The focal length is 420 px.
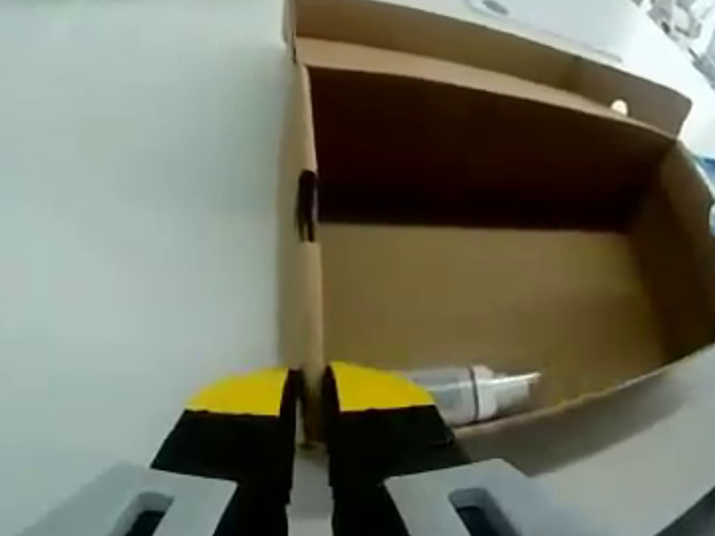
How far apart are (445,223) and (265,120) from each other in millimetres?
139

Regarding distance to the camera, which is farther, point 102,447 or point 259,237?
point 259,237

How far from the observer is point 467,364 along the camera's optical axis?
0.716 ft

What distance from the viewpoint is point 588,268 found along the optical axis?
27.6 centimetres

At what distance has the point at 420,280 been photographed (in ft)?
0.771

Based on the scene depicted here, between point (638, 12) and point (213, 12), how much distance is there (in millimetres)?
1067

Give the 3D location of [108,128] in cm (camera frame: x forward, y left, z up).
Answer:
(23.0, 16.4, 8.7)

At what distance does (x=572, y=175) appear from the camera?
10.25 inches

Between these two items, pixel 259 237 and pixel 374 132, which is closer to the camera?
pixel 374 132

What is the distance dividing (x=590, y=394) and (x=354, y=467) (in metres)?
0.217

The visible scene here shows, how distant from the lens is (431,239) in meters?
0.251

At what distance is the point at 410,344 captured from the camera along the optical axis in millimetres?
216

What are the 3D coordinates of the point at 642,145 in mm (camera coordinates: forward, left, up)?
(242, -208, 73)

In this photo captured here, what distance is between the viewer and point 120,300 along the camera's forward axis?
189mm

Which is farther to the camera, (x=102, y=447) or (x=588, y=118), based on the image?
(x=588, y=118)

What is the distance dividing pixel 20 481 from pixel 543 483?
264mm

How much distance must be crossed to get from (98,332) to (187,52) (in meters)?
0.229

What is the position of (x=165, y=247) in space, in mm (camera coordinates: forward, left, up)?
(208, 102, 8)

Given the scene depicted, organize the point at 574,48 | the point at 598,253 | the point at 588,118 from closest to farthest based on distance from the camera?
1. the point at 588,118
2. the point at 598,253
3. the point at 574,48

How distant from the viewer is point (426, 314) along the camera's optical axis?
0.226 metres

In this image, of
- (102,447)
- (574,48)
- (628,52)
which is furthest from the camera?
(628,52)

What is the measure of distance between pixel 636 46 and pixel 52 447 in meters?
0.940

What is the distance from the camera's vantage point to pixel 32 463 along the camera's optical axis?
0.453ft
